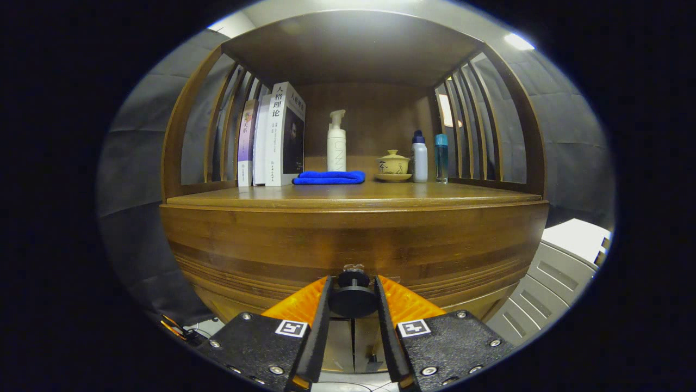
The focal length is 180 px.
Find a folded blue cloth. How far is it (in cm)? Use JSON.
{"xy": [329, 177], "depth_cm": 34.2}
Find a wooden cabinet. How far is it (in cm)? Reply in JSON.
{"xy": [353, 245], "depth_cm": 14.4}
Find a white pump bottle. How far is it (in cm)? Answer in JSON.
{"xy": [335, 142], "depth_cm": 37.0}
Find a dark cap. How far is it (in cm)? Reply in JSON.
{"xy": [418, 136], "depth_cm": 36.5}
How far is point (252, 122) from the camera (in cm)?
31.1
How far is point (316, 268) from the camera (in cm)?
14.8
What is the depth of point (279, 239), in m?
0.145
